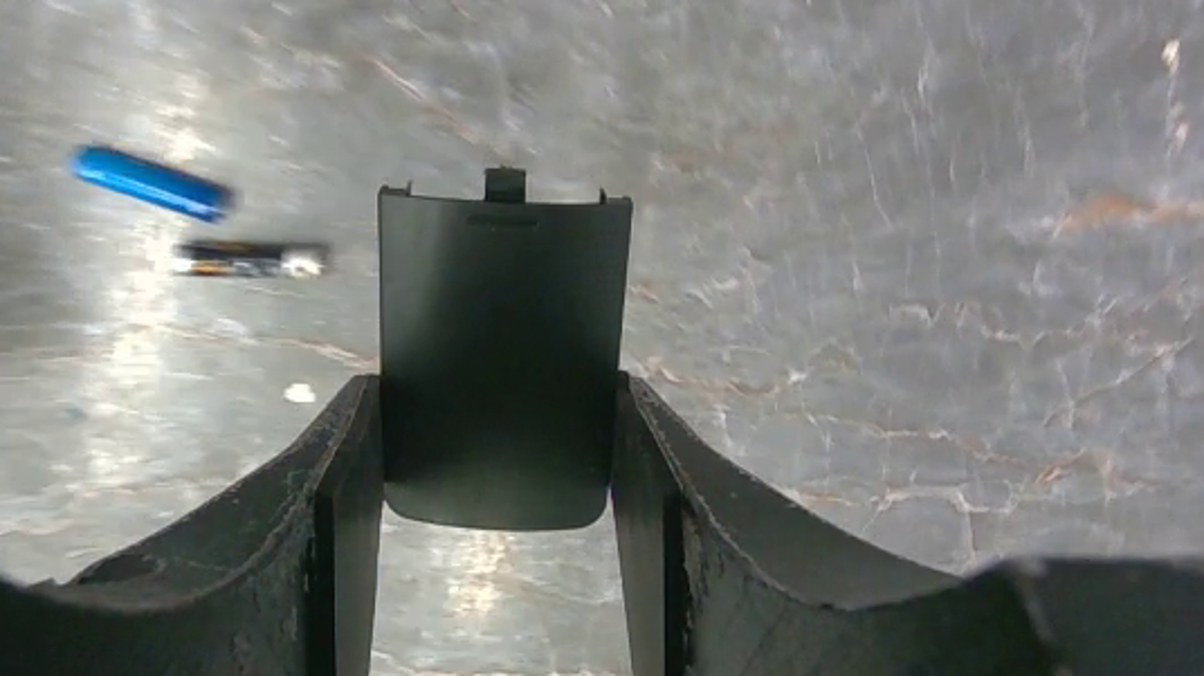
Lengthwise, the small dark battery cover comes in at around 2.3 inches.
The small dark battery cover has a width of 1.5 inches.
Between the small dark battery cover and the blue battery, the more distant from the lens is the blue battery.
